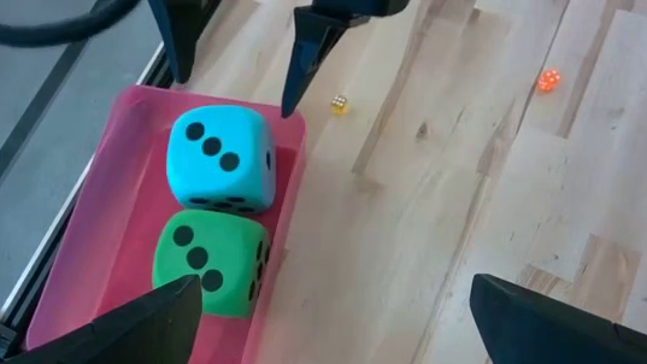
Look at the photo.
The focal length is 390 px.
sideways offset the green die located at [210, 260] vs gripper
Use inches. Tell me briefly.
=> About 3.2 inches to the left, I think.
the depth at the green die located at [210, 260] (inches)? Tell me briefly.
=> 11.8 inches, roughly.
